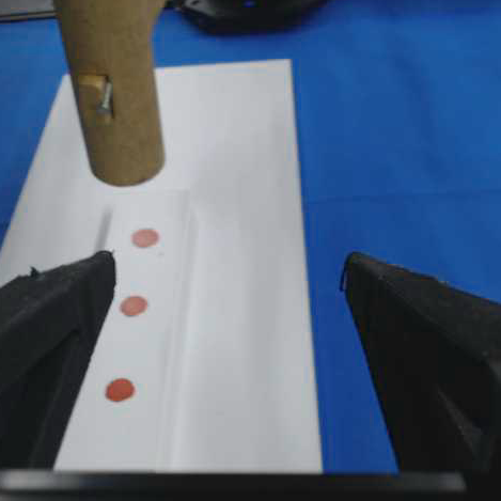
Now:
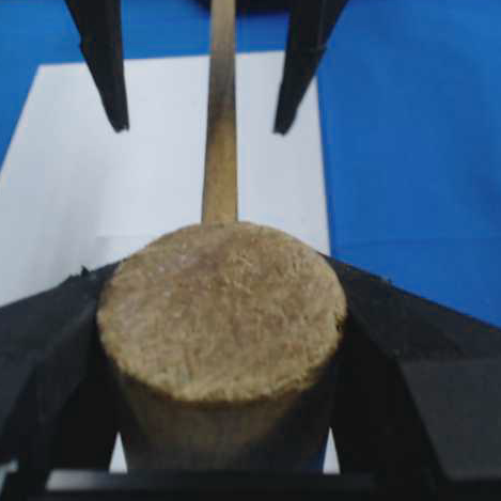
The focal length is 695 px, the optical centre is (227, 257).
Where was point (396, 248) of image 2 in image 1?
[364, 195]
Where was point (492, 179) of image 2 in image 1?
[445, 142]
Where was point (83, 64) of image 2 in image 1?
hidden
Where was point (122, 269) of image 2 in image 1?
moved
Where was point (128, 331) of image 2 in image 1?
moved
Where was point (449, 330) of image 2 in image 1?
on the gripper
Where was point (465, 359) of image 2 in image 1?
on the gripper
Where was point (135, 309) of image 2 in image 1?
moved
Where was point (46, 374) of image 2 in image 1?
on the gripper
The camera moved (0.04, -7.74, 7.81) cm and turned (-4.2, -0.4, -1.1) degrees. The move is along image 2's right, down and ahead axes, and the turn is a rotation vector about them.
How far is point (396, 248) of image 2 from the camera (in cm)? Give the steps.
Match in image 1: (364, 195)
Lens distortion: small
Without the rotation = (364, 195) rotated by (4.2, 0.4, 1.1) degrees = (372, 146)
Parallax in y = 146 - 248 = -102 px
Pixels from centre = 146 - 257 = -111 px
Depth = (focal length * move down - pixels from centre * move ahead) / parallax = (695 * (-7.74) - (-111) * 7.81) / (-102) = (-5379.3 - (-866.91)) / (-102) = -4512.39 / (-102) = 44.2 cm
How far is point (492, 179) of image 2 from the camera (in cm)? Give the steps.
Match in image 1: (445, 142)
Lens distortion: small
Without the rotation = (445, 142) rotated by (4.2, 0.4, 1.1) degrees = (456, 93)
Parallax in y = 93 - 179 = -86 px
Pixels from centre = 93 - 257 = -164 px
Depth = (focal length * move down - pixels from centre * move ahead) / parallax = (695 * (-7.74) - (-164) * 7.81) / (-86) = (-5379.3 - (-1280.84)) / (-86) = -4098.46 / (-86) = 47.7 cm
